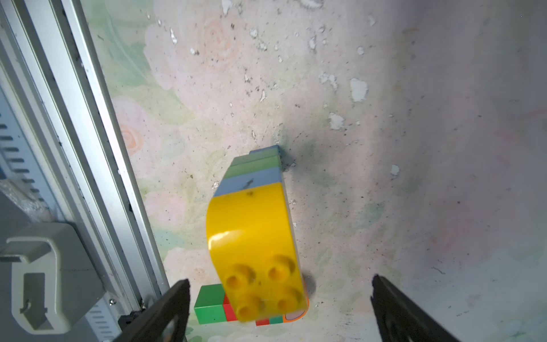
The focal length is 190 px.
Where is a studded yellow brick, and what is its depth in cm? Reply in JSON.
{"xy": [249, 226], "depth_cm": 7.4}
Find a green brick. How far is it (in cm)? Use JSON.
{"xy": [208, 308], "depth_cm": 25.5}
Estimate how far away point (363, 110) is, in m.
0.209
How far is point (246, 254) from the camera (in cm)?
7.5
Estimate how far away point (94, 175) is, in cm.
21.6
